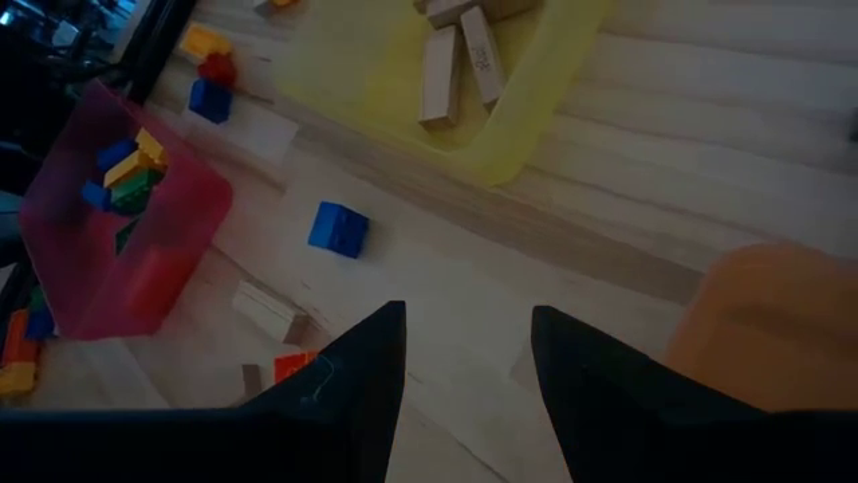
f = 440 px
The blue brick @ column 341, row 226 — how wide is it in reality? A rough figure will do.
about 37 mm
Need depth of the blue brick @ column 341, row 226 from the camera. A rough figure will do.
about 296 mm
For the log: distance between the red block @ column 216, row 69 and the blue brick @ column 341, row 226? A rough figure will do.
about 281 mm
